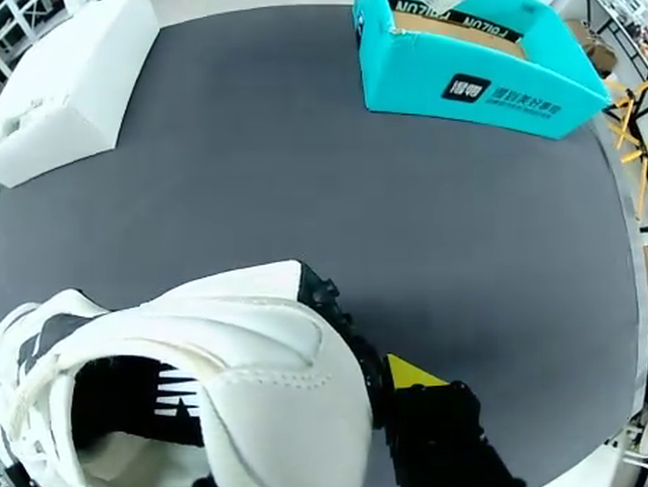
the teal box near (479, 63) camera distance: 26.5 cm.
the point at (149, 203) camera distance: 34.8 cm.
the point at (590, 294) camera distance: 34.8 cm.
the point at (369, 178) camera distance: 36.6 cm.
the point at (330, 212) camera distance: 35.4 cm.
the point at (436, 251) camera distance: 35.1 cm.
